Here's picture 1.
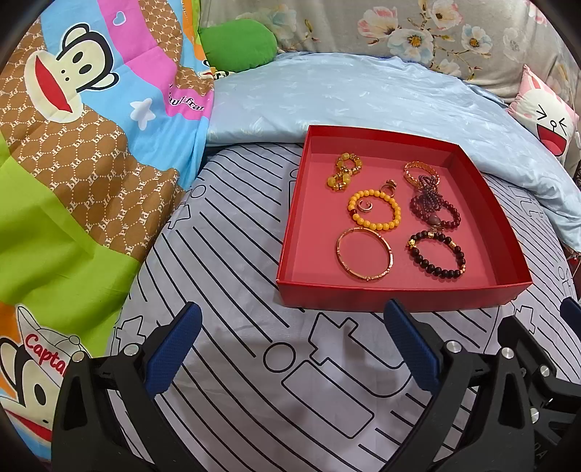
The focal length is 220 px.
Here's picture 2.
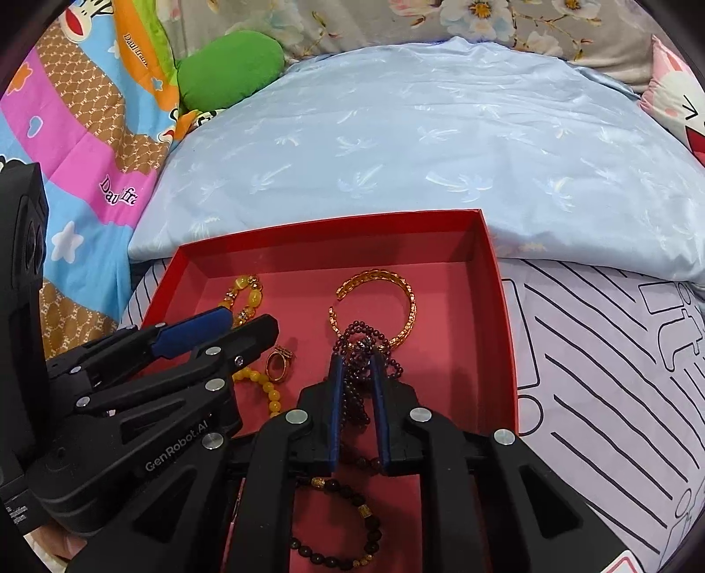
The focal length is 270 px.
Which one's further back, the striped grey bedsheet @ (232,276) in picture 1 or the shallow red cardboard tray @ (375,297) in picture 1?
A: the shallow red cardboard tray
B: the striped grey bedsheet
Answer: B: the striped grey bedsheet
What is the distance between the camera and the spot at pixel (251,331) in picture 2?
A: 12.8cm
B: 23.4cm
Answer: A: 12.8cm
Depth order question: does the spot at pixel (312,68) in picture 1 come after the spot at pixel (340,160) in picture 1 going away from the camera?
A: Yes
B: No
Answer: A: Yes
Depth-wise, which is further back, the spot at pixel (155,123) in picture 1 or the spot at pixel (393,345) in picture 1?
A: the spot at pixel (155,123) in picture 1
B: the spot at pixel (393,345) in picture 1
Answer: A: the spot at pixel (155,123) in picture 1
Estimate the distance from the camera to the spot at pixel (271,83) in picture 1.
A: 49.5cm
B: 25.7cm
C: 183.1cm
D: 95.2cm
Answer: A: 49.5cm
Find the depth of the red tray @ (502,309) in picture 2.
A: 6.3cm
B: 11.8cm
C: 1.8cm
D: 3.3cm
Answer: B: 11.8cm
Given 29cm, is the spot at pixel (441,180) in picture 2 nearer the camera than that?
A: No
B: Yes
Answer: B: Yes
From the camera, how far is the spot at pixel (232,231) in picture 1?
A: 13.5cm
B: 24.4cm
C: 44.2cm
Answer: B: 24.4cm
